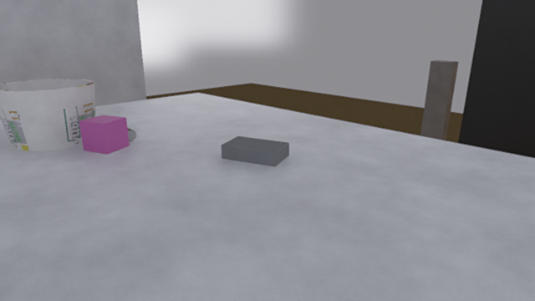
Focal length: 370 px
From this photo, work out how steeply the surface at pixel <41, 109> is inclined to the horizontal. 84 deg.
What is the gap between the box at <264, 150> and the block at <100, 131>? 12.1 centimeters.
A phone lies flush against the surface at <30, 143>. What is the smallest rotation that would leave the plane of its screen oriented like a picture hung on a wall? 10 deg.
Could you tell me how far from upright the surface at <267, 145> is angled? 90 deg.
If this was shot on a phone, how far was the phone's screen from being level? 72 deg.
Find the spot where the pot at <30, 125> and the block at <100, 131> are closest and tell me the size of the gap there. 1.7 centimeters.
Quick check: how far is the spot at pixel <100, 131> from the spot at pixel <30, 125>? 7.7 centimeters.
